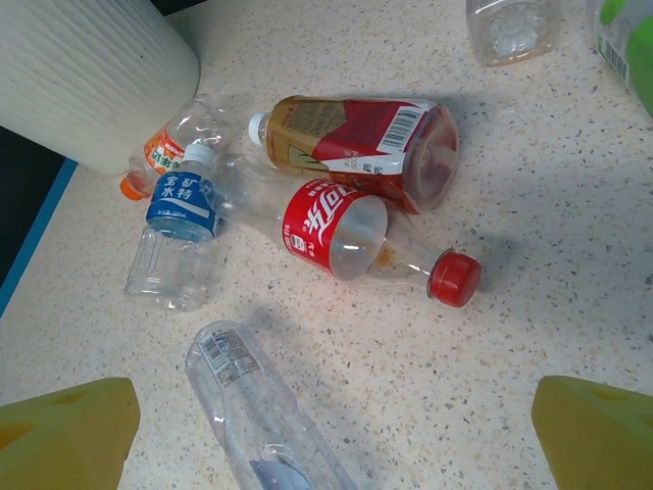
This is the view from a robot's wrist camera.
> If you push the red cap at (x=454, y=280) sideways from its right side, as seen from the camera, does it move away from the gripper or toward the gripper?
Toward the gripper
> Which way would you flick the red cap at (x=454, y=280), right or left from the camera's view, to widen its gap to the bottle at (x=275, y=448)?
Right
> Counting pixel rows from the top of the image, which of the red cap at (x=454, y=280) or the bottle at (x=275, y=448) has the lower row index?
The red cap
